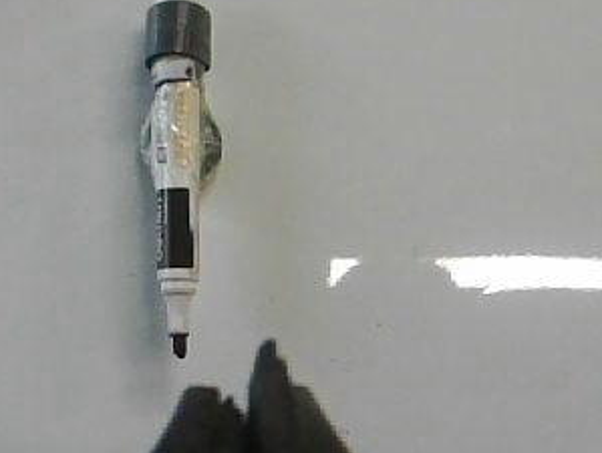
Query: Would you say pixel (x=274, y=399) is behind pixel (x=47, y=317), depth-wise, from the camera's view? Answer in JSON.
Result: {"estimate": false}
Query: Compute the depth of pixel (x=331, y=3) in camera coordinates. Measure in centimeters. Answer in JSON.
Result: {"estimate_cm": 38.2}
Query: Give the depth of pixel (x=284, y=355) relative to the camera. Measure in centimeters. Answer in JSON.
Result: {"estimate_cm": 36.3}
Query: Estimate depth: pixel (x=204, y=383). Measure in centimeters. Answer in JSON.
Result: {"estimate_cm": 36.0}
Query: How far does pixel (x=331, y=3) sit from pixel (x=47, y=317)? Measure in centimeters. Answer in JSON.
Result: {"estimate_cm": 16.1}
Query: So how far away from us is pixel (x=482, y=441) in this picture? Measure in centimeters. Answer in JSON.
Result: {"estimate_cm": 36.0}
